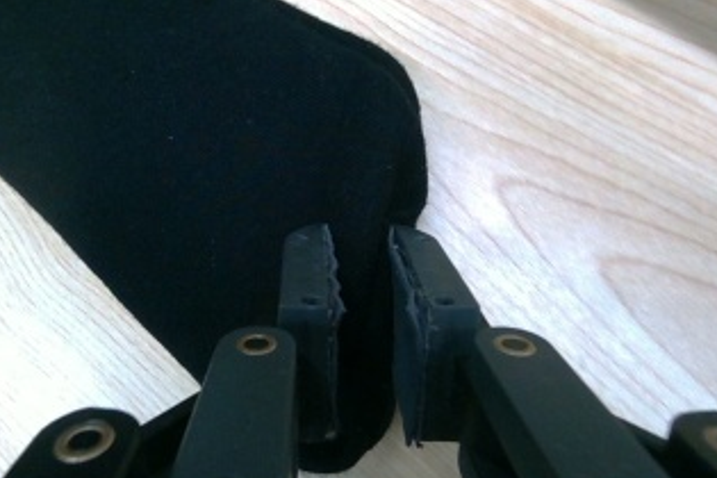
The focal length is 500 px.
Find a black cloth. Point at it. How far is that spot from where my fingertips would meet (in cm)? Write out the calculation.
Where the fingertips would meet: pixel (354, 262), depth ≈ 11.2 cm
Black cloth: pixel (196, 126), depth ≈ 11.3 cm
Ahead = object depth - fingertip depth = 11.3 - 11.2 = 0.1 cm
Right of the fingertips ≈ -3.6 cm
Down from the fingertips ≈ -3.1 cm
Total distance = sqrt(ahead^2 + right^2 + down^2) = sqrt(0.1^2 + (-3.6)^2 + (-3.1)^2) = 4.8 cm
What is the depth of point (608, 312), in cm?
10.9
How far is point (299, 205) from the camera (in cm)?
10.3
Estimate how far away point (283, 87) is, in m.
0.11
